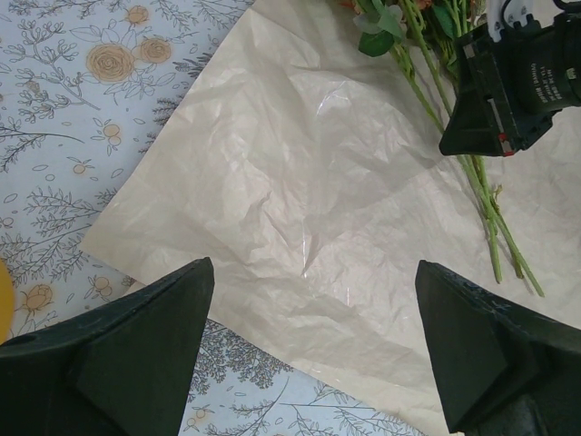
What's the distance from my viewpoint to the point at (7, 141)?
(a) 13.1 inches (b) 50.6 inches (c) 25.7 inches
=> (a)
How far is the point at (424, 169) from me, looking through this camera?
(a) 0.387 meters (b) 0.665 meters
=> (a)
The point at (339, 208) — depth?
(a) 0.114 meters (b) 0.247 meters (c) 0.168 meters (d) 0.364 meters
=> (d)
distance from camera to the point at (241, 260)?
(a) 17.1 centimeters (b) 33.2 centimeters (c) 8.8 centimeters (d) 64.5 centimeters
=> (b)
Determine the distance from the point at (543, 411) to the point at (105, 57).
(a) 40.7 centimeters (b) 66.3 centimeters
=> (a)
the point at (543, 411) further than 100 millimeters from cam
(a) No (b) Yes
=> (a)
